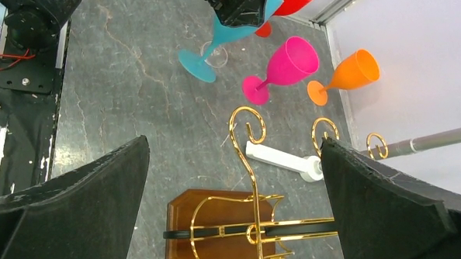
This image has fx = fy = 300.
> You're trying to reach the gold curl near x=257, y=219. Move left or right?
right
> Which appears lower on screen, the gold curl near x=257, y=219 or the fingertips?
the gold curl near x=257, y=219
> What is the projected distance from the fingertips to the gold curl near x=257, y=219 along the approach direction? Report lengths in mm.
20
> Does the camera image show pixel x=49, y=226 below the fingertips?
yes
